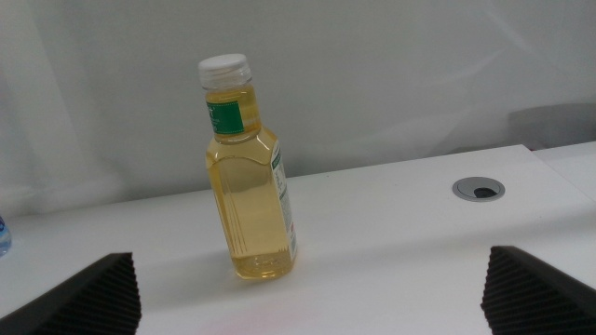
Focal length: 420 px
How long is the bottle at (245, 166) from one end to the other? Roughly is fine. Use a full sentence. A ruler laid along the bottle at (245, 166) would read about 8 in.
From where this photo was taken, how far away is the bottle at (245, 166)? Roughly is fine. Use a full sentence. The distance from the camera to the bottle at (245, 166) is 13 in.
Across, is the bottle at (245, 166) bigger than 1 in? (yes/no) yes
